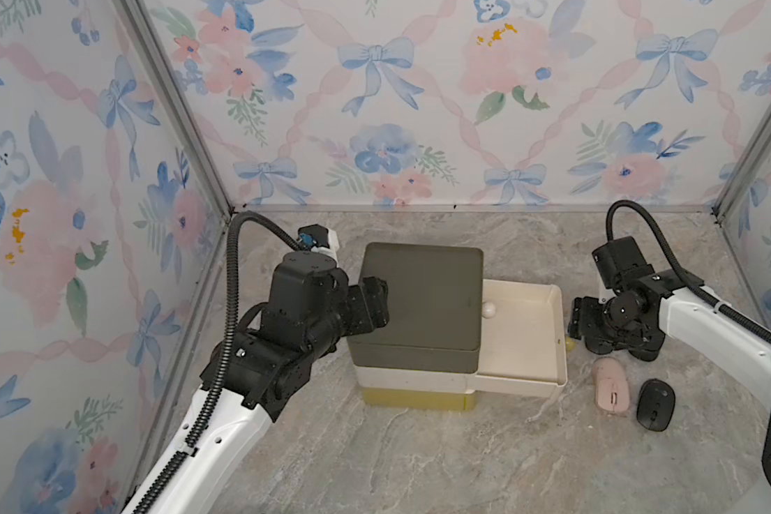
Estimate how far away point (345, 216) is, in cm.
122.3
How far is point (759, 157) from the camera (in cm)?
111.4
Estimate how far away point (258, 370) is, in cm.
49.1
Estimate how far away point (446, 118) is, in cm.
109.1
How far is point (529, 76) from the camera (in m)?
1.03
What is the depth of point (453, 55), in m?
0.99
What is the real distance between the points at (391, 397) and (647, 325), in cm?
46.9
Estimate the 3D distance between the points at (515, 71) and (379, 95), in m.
0.27
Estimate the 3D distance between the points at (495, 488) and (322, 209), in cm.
73.4
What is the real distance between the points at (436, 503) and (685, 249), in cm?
77.0
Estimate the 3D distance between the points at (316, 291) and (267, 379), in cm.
10.3
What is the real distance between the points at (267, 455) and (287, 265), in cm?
48.3
